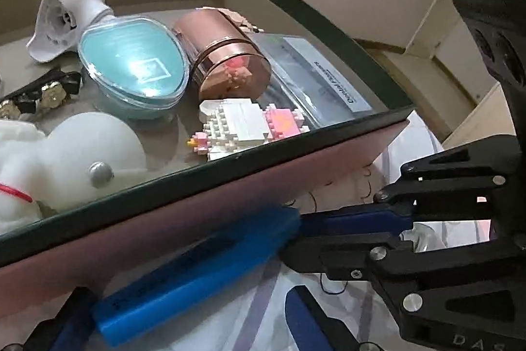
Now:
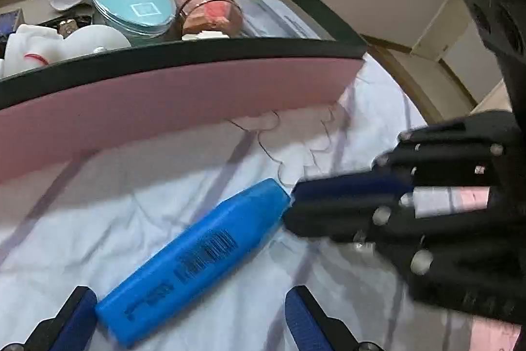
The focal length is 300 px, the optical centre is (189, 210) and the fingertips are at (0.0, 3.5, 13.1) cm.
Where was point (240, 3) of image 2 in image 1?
[263, 49]
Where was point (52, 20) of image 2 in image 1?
[31, 84]
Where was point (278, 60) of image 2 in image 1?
[326, 150]
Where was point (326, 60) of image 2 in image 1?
[374, 133]
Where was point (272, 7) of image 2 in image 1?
[298, 48]
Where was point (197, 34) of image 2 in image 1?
[220, 102]
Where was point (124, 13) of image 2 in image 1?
[123, 79]
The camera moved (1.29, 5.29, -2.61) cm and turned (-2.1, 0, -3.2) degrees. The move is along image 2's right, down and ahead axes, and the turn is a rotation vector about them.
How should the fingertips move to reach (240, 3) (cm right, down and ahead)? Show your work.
Match in image 1: (263, 49)
Lens distortion: too large to triangulate
Depth ≈ 18.3 cm
Right of the camera ≈ 3.9 cm
Down from the camera ≈ -15.5 cm
From the fingertips = (right, down, depth) − fingertips = (3.9, -15.5, 18.3) − (0.0, 3.5, 13.1) = (3.9, -19.0, 5.2) cm
Would closing now pinch that exact spot? no
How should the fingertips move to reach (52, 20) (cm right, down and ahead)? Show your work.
Match in image 1: (31, 84)
Lens distortion: too large to triangulate
Depth ≈ 16.2 cm
Right of the camera ≈ -9.6 cm
Down from the camera ≈ -13.3 cm
From the fingertips = (right, down, depth) − fingertips = (-9.6, -13.3, 16.2) − (0.0, 3.5, 13.1) = (-9.6, -16.8, 3.1) cm
Would closing now pinch that exact spot? no
